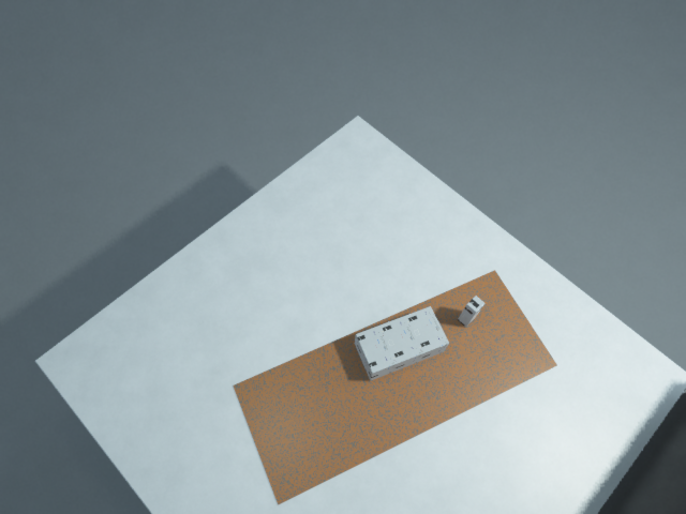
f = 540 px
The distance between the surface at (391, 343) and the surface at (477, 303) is 19.4 cm.
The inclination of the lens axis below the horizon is 63 deg.
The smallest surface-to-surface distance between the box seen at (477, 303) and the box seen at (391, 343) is 6.1 cm.
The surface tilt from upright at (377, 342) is 90 deg.
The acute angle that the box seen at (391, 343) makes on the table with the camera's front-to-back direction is 65 deg.
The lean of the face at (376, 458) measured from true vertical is 84 deg.
